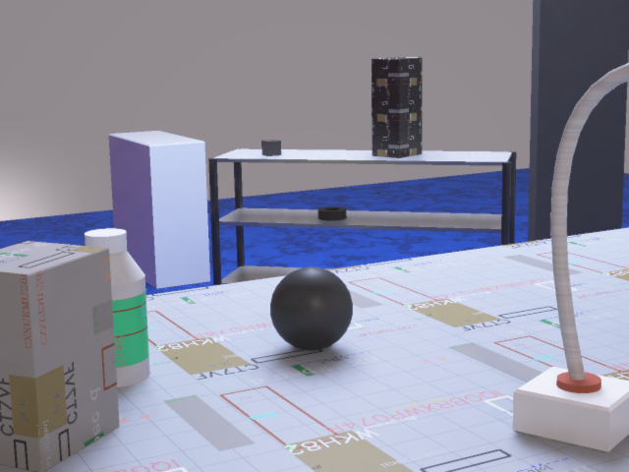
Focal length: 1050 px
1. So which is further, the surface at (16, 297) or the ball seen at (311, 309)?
The ball seen at (311, 309)
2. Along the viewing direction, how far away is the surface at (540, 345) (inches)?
33.5 in
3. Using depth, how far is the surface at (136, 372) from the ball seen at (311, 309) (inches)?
5.5 in
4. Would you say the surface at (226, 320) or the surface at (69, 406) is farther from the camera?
The surface at (226, 320)
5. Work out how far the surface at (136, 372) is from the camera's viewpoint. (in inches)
30.6 in
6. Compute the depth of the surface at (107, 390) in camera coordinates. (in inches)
26.7 in
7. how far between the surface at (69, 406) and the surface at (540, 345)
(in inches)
15.4 in
